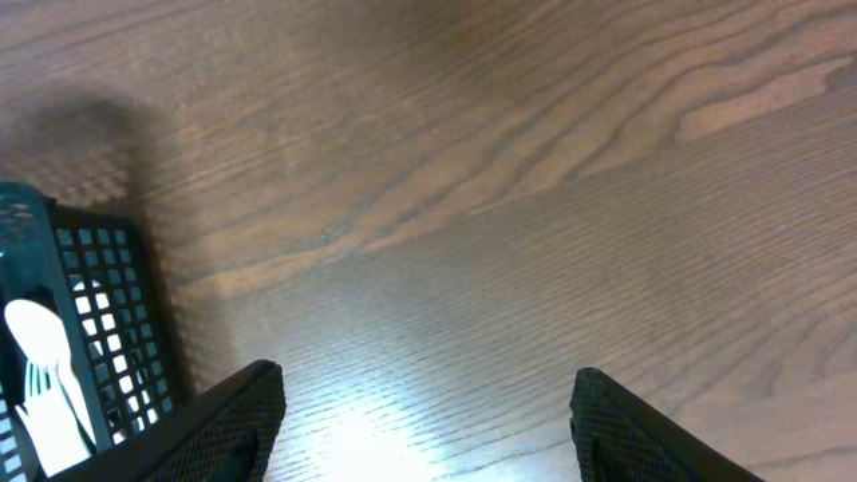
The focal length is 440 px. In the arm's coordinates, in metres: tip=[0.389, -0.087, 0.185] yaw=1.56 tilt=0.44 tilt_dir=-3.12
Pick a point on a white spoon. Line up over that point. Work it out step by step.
White spoon: pixel (34, 322)
Spot straight below the gripper: (429, 293)
Error right in the picture ≈ -0.261 m
Error up in the picture ≈ -0.021 m
Picture right, in the arm's axes = (cos(yaw), sin(yaw)) = (cos(1.56), sin(1.56)) = (0.011, 1.000)
Picture up, in the arm's axes = (-sin(yaw), cos(yaw)) = (-1.000, 0.011)
Move = error right × picture right + error up × picture up = -0.261 × (0.011, 1.000) + (-0.021) × (-1.000, 0.011) = (0.018, -0.261) m
Target = tip + move = (0.389, -0.087) + (0.018, -0.261) = (0.407, -0.348) m
Distance to move = √(0.018² + (-0.261)²) = 0.262 m
Lined up before moving (within 0.02 m)? 0.262 ≥ 0.02, so no
